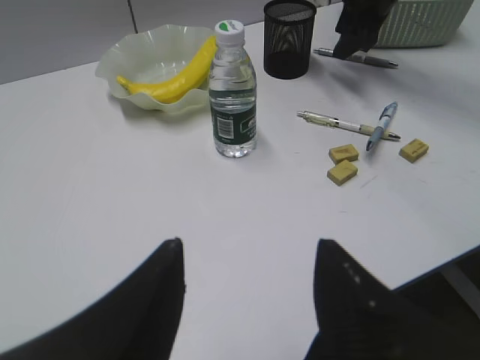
So between the bottle at (232, 85) and the white-green cap at (229, 30), which one is the smaller item in reality? Answer in JSON.
Answer:
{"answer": "white-green cap"}
Destination is the grey pen at (376, 61). Moving the white-green cap at (229, 30) there: closer to the camera or farther from the camera? Answer in JSON.
Answer:
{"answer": "farther"}
If the bottle at (232, 85) is the reference, is the grey pen at (376, 61) closer to the camera or farther away? Answer in JSON.
Answer:
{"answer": "farther"}
Quick one: in the image, is the grey pen at (376, 61) right of the bottle at (232, 85) or left of it? Answer in JSON.
Answer:
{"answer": "right"}
If the pale blue pen at (388, 112) had to go to where the white-green cap at (229, 30) is, what would the move be in the camera's left/right, up/down and forward/back directions? [inches] Use signs: + is right and up and forward. Answer in JSON.
Answer:
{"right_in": -8.7, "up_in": 2.5, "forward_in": -5.5}
Tell me if the white-green cap at (229, 30) is up or down from the bottle at (232, 85) in this photo. Answer in JSON.
Answer:
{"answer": "up"}
